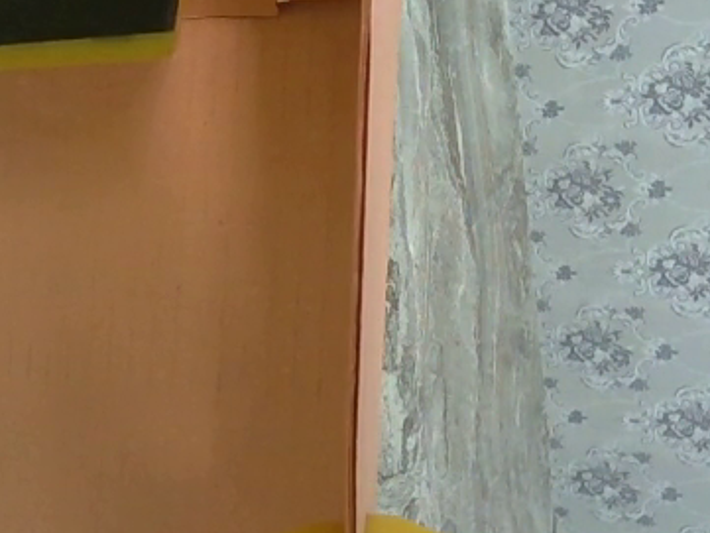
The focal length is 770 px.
the paper box near <105, 349> camera depth:
13.0 centimetres.
point <705, 242>-point <431, 437> closer to camera:
Point <431, 437>.
sensor-to-point <703, 32> distance:
46.1 centimetres.
point <451, 502> z distance from camera:
40.2 centimetres.
